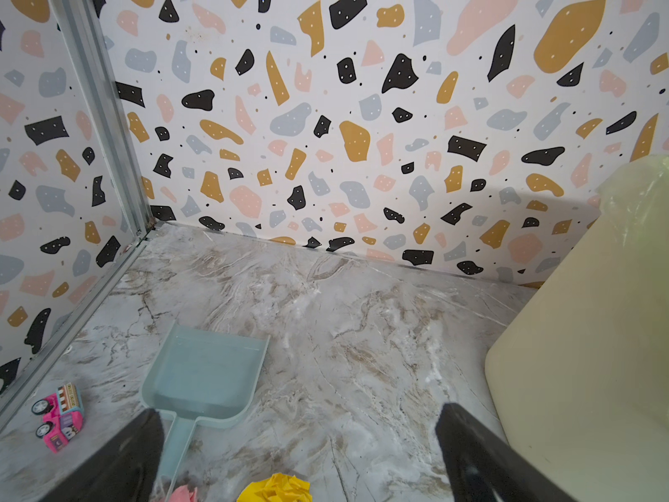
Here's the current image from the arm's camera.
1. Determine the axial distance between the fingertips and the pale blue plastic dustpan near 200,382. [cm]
Roughly 17.7 centimeters ahead of the tips.
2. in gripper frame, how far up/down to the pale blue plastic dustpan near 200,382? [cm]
The gripper should go 17.5 centimeters down.
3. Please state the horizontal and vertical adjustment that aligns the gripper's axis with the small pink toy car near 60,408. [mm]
Move 229 millimeters left and 150 millimeters down.
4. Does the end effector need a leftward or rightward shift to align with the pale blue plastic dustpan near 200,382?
I'm going with left.
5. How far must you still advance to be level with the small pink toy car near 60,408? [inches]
Approx. 5.0 inches.
